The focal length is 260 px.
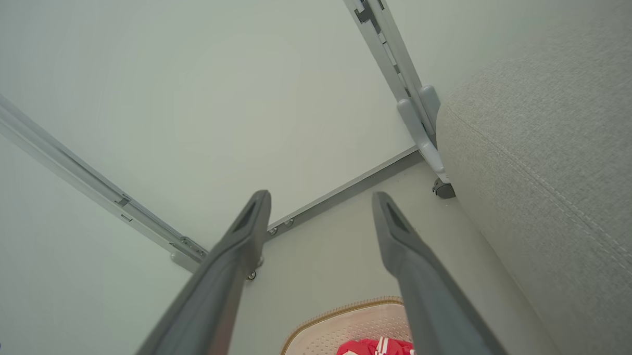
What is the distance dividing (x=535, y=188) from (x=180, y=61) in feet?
2.581

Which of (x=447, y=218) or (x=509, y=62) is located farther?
(x=447, y=218)

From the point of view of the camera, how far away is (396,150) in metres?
0.819

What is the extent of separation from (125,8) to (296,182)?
66.1 cm

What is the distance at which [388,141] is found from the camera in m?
0.801

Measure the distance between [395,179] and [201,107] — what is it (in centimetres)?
65.3

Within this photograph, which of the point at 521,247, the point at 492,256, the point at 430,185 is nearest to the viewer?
the point at 521,247

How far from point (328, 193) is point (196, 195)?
1.575ft

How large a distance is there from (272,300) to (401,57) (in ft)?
2.667

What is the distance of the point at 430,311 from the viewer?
6.3 centimetres

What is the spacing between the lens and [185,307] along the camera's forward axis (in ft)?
0.199

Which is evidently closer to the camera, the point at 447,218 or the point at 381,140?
the point at 447,218

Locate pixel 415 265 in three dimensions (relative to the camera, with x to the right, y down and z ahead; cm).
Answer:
(2.9, 2.6, 7.6)

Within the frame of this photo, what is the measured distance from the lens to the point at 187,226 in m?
1.001

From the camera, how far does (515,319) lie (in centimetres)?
42.8

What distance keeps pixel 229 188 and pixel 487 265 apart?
0.770m

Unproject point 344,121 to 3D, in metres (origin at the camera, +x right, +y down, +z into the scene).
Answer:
(0.086, -0.167, 0.768)

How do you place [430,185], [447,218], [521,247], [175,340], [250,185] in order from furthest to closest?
[250,185] > [430,185] > [447,218] > [521,247] > [175,340]

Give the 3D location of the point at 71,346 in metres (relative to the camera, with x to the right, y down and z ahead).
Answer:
(-0.599, 0.415, 0.577)

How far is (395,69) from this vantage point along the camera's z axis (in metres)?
0.692

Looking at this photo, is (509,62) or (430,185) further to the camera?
(430,185)

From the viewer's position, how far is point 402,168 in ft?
2.871

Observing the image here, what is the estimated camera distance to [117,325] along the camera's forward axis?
2.243 feet
